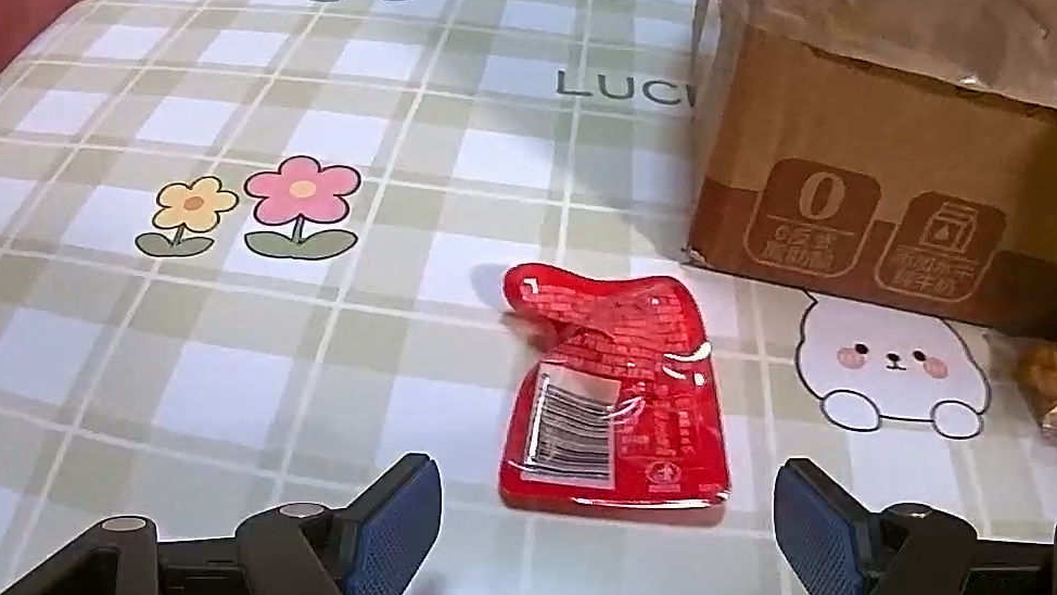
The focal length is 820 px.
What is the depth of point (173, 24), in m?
0.338
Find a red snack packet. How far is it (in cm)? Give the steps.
Position in the image: (616, 420)
Opposite edges: (522, 385), (714, 387)
Span in the image = √((714 − 522)² + (387 − 385)²) = 192 px
Actual span ≈ 5.3 cm
Distance = focal length × actual span / span in the image = 820 × 5.3 / 192 = 22.6 cm
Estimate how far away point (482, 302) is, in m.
0.243
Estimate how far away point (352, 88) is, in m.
0.314
